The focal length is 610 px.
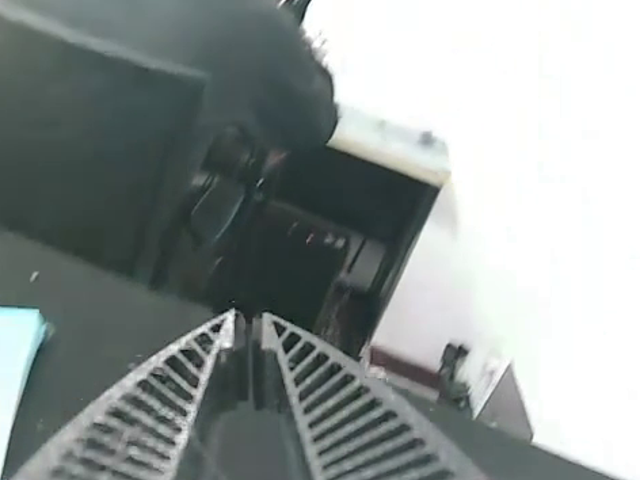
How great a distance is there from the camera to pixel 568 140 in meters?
1.570

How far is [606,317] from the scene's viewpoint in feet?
4.943

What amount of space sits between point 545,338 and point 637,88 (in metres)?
0.653

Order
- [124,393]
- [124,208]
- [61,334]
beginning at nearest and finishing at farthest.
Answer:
[124,393] < [61,334] < [124,208]

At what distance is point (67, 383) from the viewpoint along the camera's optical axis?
0.414 metres

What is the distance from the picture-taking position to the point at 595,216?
1.537 m

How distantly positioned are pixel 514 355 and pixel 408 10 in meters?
0.972

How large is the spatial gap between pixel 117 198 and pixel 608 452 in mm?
1271

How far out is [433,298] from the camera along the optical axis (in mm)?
1829

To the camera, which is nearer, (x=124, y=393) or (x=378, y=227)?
(x=124, y=393)

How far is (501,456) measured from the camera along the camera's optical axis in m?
0.482

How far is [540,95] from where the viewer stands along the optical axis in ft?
5.203

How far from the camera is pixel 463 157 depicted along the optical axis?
170.9 centimetres

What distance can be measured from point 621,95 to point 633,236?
1.090 feet

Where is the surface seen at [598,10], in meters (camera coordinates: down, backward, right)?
(-0.546, -1.481, 0.660)

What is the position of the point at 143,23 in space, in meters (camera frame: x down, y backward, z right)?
(-0.247, -0.688, -0.202)

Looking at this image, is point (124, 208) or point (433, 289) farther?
point (433, 289)

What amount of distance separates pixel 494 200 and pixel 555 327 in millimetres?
367

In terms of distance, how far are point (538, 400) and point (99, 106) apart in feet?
4.519

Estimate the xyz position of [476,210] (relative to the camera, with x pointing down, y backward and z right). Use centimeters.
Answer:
(-8.2, -173.6, 43.5)

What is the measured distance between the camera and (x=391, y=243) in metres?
1.464

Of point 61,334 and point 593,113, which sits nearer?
point 61,334

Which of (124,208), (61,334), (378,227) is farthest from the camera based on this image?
(378,227)
